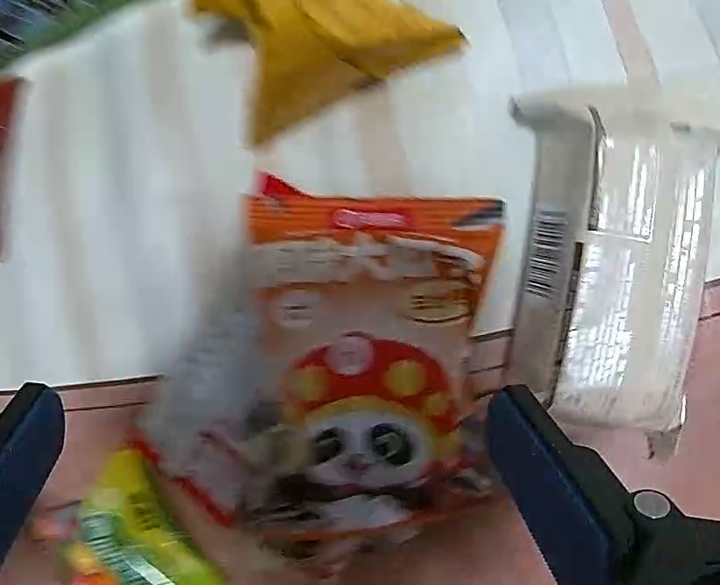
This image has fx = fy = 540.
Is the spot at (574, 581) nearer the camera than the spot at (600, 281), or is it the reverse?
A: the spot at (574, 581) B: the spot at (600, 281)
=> A
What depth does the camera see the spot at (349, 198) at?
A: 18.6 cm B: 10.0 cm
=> A
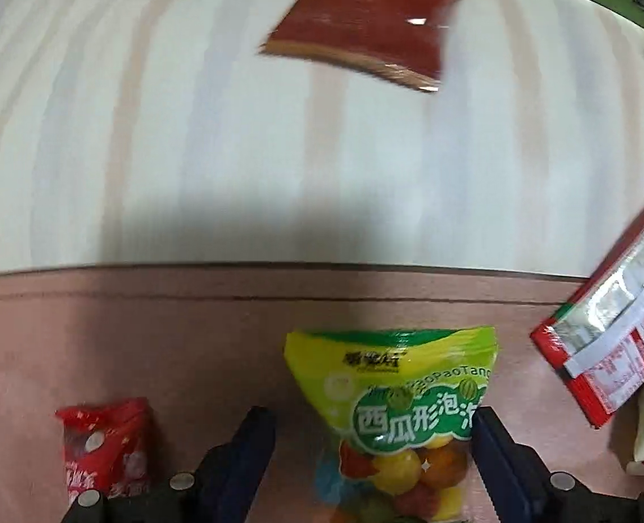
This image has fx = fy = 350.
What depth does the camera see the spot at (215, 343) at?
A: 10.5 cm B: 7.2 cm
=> A
